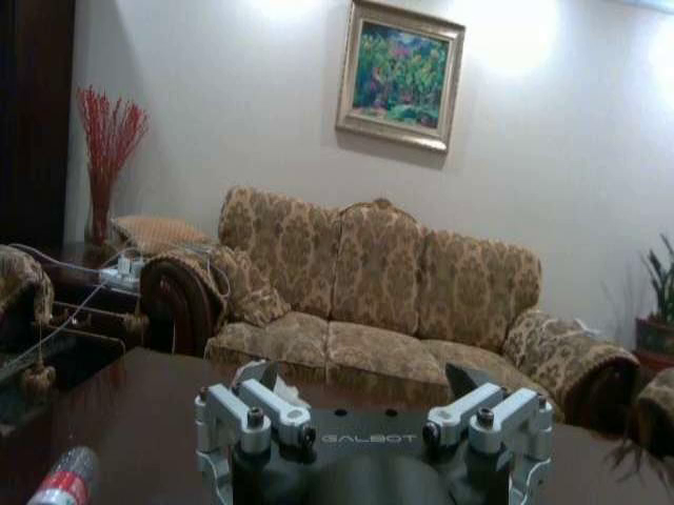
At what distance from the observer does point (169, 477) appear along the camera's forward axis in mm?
627

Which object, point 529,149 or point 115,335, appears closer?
point 115,335

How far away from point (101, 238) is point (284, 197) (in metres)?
1.184

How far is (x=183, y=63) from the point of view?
2.270m

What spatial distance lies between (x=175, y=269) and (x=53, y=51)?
5.084 ft

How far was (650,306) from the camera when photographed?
7.999 feet

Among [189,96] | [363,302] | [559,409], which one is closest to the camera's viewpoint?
[559,409]

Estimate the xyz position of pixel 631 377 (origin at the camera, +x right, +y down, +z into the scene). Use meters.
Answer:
(1.271, 0.395, 1.490)

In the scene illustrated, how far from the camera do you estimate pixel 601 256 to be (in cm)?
241.2

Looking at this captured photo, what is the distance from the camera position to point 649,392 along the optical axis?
53.93 inches

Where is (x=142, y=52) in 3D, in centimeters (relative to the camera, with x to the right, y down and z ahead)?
(-131.7, -102.3, 225.9)

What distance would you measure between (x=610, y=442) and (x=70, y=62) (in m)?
3.180

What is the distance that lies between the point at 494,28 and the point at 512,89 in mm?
325

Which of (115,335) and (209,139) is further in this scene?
(209,139)

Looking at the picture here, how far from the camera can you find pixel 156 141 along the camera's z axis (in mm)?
2301

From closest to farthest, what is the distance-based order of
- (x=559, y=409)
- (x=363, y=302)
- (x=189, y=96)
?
1. (x=559, y=409)
2. (x=363, y=302)
3. (x=189, y=96)

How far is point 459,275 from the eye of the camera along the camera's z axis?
6.792 ft

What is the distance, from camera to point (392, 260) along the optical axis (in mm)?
2089

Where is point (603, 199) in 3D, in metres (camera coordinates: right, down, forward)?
(1.840, -0.304, 2.381)

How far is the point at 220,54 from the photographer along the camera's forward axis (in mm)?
2270

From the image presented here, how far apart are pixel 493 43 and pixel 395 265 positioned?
4.330ft

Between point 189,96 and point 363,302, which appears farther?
point 189,96

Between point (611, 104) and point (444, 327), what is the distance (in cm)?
166.7
